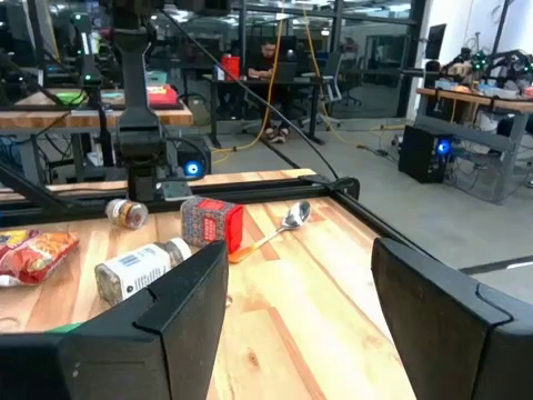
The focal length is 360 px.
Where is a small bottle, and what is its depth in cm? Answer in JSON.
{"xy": [133, 270], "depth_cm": 41.0}
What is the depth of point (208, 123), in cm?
488.6
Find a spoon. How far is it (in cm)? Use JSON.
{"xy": [299, 212], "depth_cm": 61.2}
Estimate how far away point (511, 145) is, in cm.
295.9
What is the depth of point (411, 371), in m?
0.084
